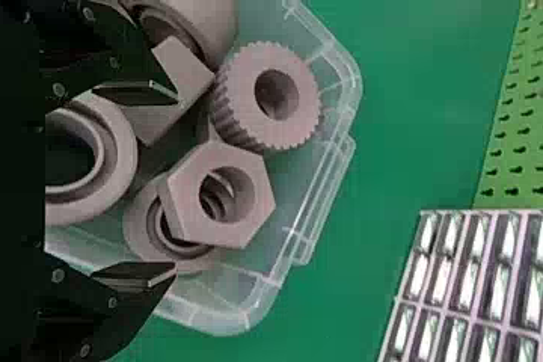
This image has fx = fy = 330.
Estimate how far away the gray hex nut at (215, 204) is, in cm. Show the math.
True span ≈ 8.5 cm
Edge pixels: (210, 243), (225, 143)
Span in pixels = √((225 − 210)² + (243 − 143)²) = 101 px
Depth = focal length × true span ÷ span in pixels = 330 × 8.5 ÷ 101 = 27.8 cm
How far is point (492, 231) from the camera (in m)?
0.471
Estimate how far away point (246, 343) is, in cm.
39.0
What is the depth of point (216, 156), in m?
0.276
